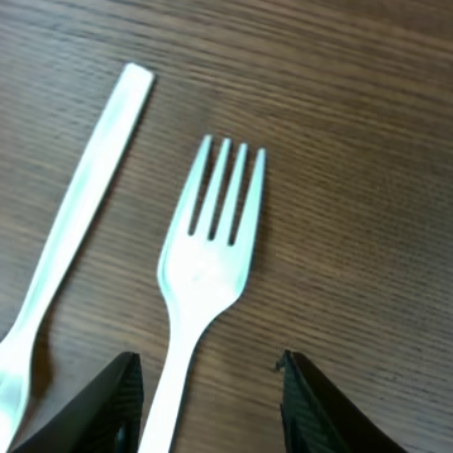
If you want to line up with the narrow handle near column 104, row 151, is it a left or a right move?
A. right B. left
B

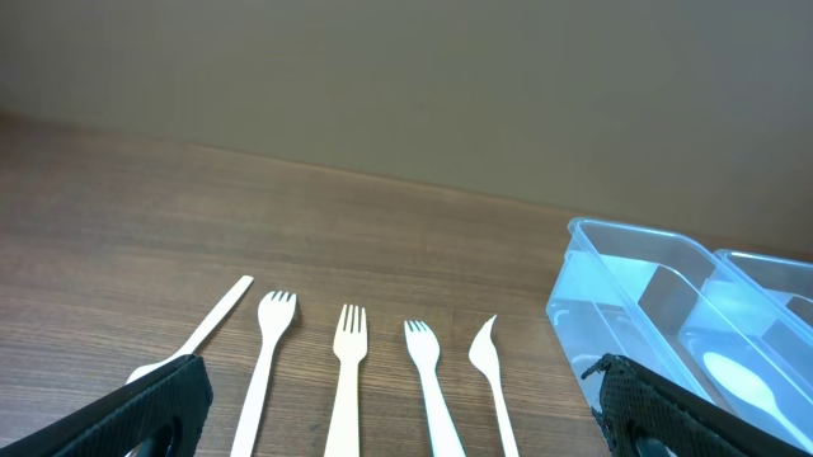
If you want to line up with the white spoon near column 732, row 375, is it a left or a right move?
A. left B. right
B

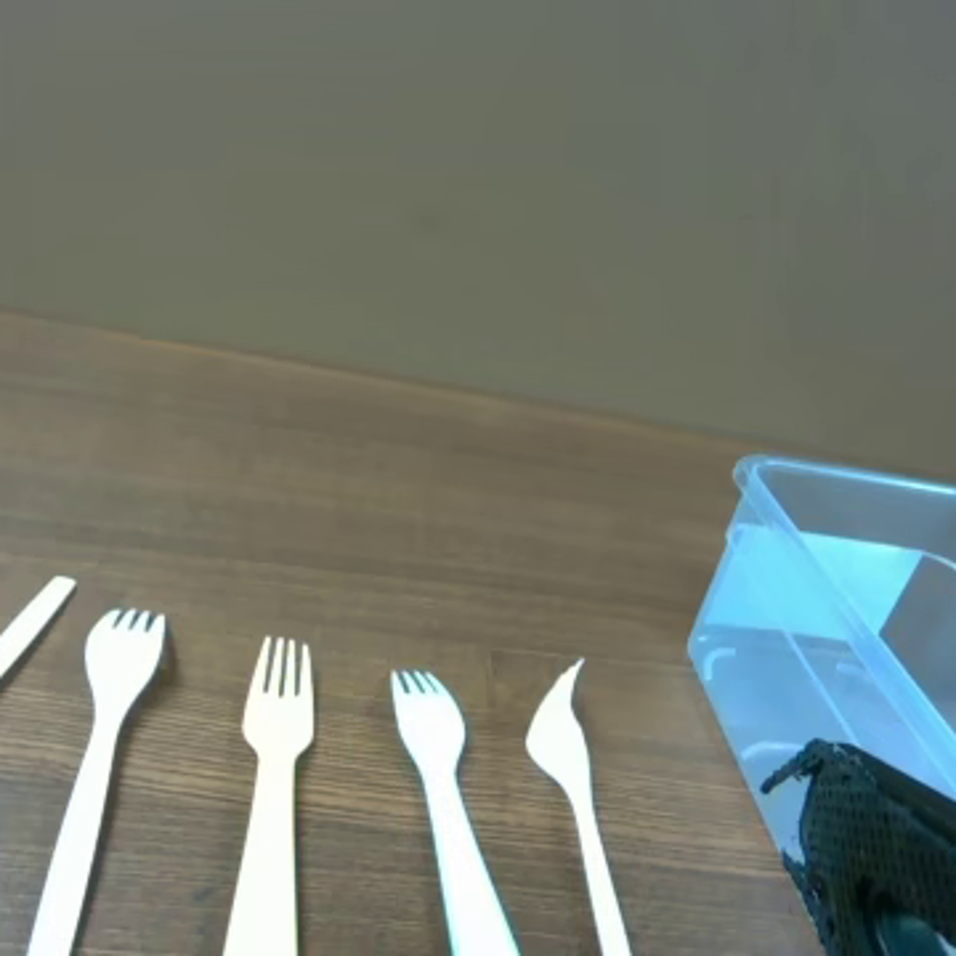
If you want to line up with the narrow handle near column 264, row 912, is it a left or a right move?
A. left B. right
A

